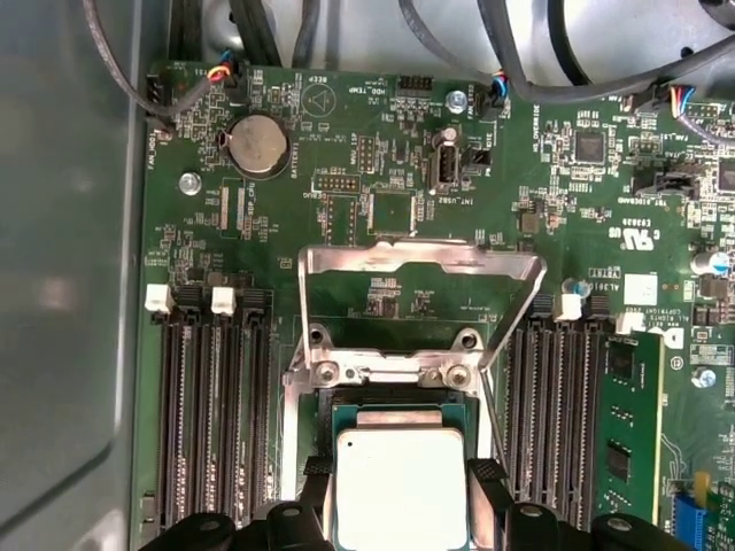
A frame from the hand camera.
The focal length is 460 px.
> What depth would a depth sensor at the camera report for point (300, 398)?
16.1 cm
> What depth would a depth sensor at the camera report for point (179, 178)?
16.0 cm
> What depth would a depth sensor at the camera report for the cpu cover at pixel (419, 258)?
16.4 cm
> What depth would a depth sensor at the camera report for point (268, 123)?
15.7 cm
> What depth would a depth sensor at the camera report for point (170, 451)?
15.7 cm
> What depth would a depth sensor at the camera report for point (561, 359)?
16.6 cm
